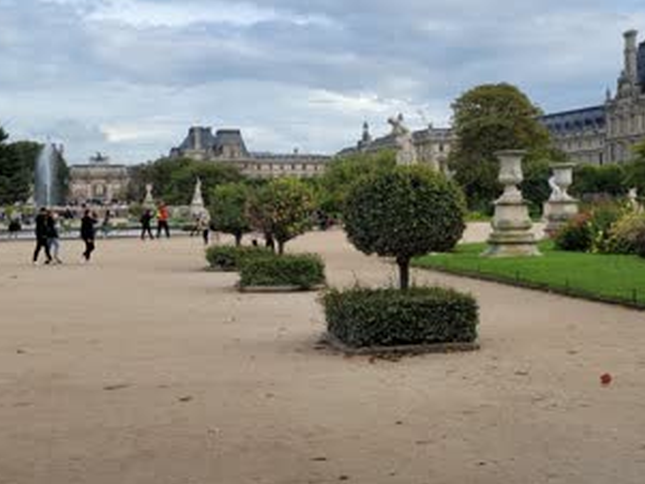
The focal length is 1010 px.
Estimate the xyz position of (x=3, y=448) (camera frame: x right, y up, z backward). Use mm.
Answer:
(-2111, -1365, -6976)

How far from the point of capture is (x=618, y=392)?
27.5ft

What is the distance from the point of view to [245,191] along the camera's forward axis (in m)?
26.5

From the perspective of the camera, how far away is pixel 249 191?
24.3m

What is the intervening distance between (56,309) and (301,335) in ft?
17.4

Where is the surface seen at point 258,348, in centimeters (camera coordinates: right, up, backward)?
(-70, -117, -1138)

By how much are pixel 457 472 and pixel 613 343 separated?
5.79 m

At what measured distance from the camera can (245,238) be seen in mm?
40769

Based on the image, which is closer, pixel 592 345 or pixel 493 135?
pixel 592 345

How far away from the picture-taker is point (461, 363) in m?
10.1

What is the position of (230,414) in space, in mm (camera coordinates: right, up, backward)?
(-691, -1308, -7854)

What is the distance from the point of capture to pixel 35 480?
616cm

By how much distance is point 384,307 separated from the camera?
10762 mm

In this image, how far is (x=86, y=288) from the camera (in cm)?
2005

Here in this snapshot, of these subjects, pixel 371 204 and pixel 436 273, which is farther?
pixel 436 273

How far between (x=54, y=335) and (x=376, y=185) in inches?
175

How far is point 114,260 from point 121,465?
2385cm

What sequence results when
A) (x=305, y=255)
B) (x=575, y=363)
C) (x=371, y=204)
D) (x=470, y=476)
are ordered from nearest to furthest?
1. (x=470, y=476)
2. (x=575, y=363)
3. (x=371, y=204)
4. (x=305, y=255)

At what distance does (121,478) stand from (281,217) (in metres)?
14.3

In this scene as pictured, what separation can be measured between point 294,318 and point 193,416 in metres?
6.46

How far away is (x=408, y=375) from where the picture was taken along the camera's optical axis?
943 centimetres

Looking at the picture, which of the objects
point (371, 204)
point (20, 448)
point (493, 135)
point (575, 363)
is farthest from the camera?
point (493, 135)

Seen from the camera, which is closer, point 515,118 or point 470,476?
point 470,476
